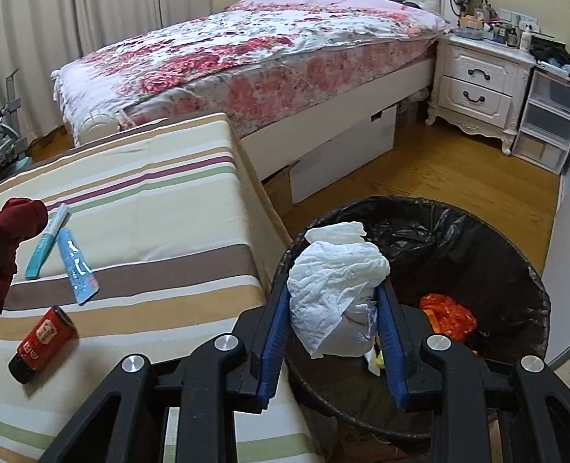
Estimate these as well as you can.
The distance between the lens and the surface at (186, 184) is 29.3 cm.
The distance between the lens and the surface at (114, 276) is 22.1 cm.
The distance between the lens and the surface at (501, 248) is 29.0 cm.
